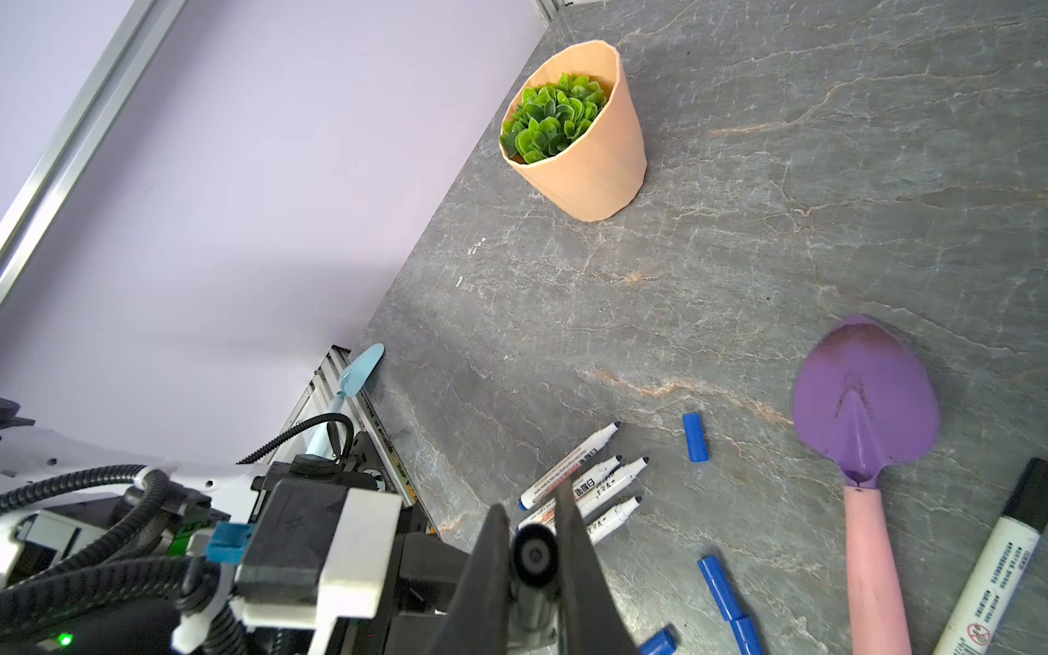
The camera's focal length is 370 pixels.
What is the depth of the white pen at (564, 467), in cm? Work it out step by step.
Physical span ≈ 12.6 cm
Endpoints: (520, 506), (620, 421)
Span in pixels = √((620 − 520)² + (506 − 421)²) = 131 px
Distance from the camera = focal length × physical span / span in pixels = 370 × 12.6 / 131 = 35.6 cm
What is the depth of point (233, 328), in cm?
59.2
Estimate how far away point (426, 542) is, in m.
0.194
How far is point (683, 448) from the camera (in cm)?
30.3
